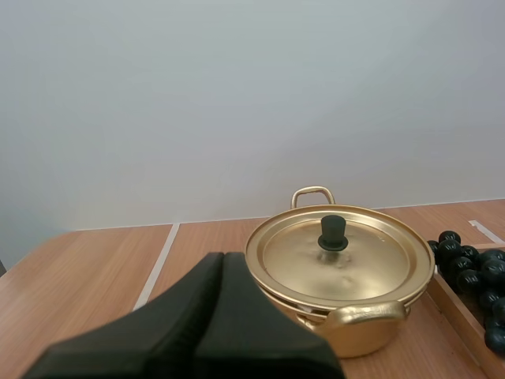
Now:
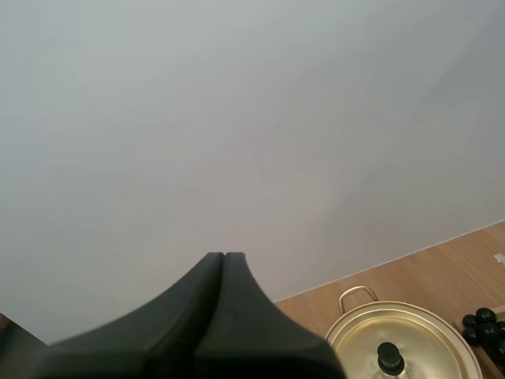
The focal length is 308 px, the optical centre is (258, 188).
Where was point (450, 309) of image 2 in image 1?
hidden
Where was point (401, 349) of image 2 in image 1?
[347, 235]
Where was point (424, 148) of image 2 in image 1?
[424, 74]
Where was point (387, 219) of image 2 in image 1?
[366, 152]
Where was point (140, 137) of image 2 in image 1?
out of view
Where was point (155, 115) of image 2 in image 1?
out of view
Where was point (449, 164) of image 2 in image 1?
[445, 106]
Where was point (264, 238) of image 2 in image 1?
[233, 127]
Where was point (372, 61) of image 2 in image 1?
out of view
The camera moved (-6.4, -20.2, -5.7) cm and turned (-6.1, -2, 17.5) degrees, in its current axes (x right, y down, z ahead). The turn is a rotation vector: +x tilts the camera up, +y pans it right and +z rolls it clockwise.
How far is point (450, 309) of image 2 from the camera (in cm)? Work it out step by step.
In image 1: hidden, so can't triangulate
Depth by eye ≈ 44.5 cm
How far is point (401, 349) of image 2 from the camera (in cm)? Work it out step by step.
In image 1: (347, 235)
Lens distortion: small
With the camera's turn undone = (347, 235) rotated by (6.1, 2, -17.5) degrees = (363, 172)
Disparity in y = 172 − 349 = -177 px
Pixels from centre = 172 − 188 = -16 px
Depth = (focal length × move down − pixels from centre × move ahead) / disparity = (308 × (-20.2) − (-16) × (-5.7)) / (-177) = (-6221.6 − 91.2) / (-177) = -6312.8 / (-177) = 35.7 cm
